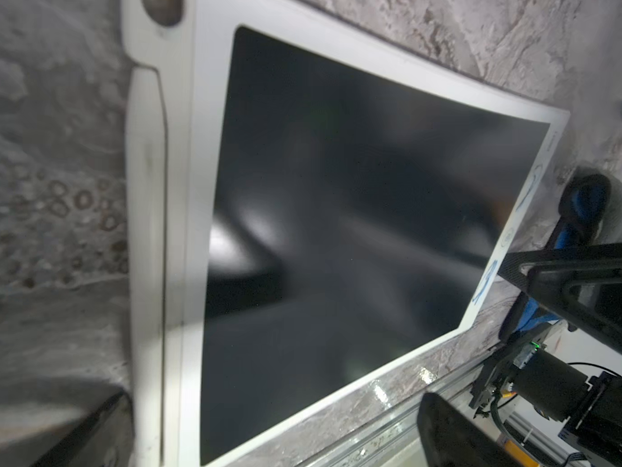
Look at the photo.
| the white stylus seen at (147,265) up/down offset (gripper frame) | 0.047 m up |
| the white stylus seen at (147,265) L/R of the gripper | Left |
